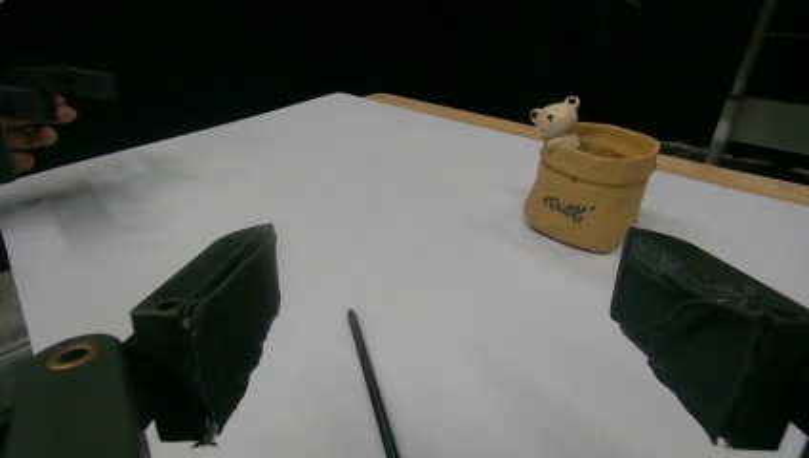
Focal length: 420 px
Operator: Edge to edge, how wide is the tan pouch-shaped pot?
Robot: ~0.073 m.
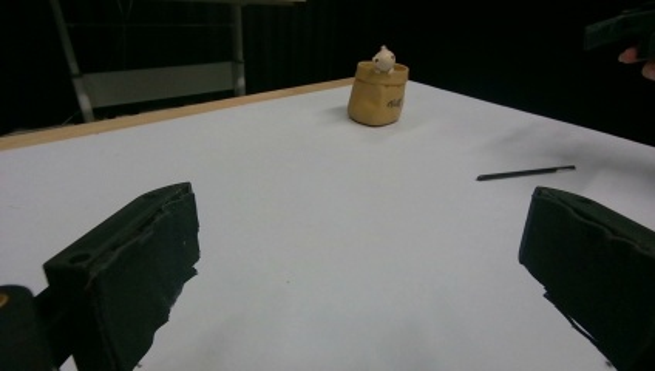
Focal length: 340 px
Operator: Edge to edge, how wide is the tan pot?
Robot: ~0.073 m.
